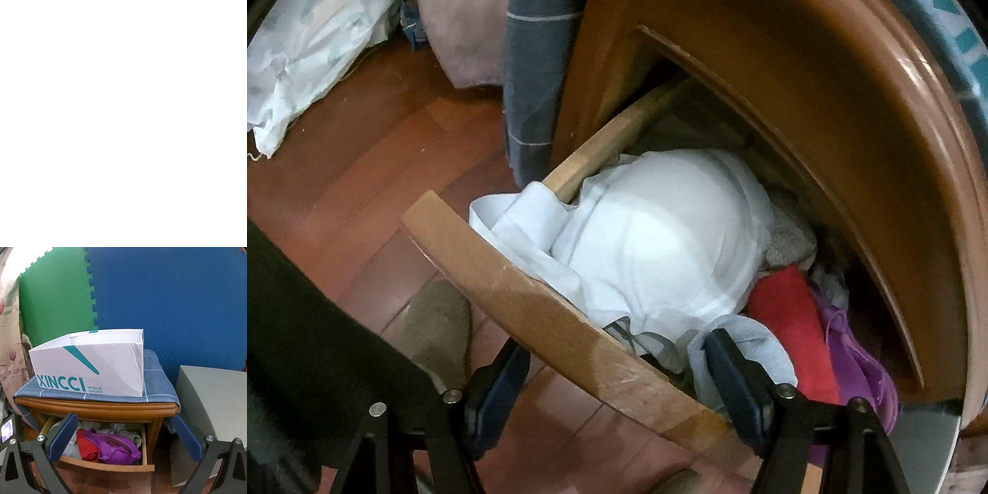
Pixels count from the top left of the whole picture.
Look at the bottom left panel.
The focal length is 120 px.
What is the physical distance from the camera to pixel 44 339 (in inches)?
26.43

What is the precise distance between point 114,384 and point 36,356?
0.707 ft

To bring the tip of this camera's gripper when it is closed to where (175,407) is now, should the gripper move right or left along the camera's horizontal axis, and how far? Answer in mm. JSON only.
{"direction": "right", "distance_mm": 110}

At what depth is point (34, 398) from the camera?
24.4cm

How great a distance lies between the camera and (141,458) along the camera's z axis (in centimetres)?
25.2

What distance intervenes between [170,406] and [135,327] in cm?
44.2

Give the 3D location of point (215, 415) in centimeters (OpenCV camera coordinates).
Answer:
(22.6, 10.6, 20.3)

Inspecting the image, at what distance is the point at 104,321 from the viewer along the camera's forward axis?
0.57 metres

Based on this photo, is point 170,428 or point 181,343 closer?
point 170,428

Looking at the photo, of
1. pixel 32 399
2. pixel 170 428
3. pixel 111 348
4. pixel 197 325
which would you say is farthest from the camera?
pixel 197 325

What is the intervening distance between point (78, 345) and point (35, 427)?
0.42 metres

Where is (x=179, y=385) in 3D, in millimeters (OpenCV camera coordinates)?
(240, 61, 460)

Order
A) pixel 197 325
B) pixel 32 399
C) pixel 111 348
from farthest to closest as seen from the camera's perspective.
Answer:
pixel 197 325
pixel 32 399
pixel 111 348

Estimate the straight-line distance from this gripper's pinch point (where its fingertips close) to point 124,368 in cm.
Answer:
10.1

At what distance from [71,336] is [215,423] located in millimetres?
560

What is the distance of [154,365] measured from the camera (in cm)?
38.7

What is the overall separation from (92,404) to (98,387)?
39 millimetres

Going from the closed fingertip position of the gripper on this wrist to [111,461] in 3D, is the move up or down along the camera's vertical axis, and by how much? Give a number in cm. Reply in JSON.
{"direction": "down", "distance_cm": 17.4}

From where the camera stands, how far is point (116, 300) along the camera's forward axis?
502 mm

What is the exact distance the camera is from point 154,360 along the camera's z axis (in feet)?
1.41

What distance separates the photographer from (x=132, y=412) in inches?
8.77

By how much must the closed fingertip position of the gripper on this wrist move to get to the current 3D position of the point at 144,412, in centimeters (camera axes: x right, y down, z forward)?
(3.8, 3.8, 9.5)

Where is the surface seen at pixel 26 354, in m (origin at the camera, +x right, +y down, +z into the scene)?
(-0.741, -0.137, 0.662)

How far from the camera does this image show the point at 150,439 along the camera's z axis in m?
0.31

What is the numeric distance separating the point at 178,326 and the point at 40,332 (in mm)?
880

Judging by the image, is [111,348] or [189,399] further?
[189,399]

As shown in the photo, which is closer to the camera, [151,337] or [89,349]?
[89,349]
